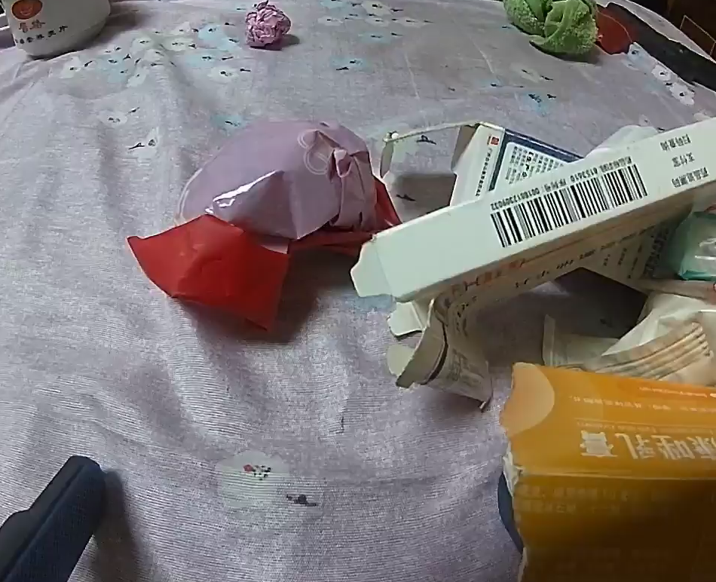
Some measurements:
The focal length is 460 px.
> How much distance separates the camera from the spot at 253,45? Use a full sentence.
From the look of it, the spot at 253,45 is 0.259 meters from the camera.
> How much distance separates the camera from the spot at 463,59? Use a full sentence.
The camera is separated from the spot at 463,59 by 0.272 meters.
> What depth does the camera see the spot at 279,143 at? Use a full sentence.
Along the camera's viewing axis, the spot at 279,143 is 0.122 meters out.
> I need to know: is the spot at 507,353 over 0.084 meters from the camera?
yes
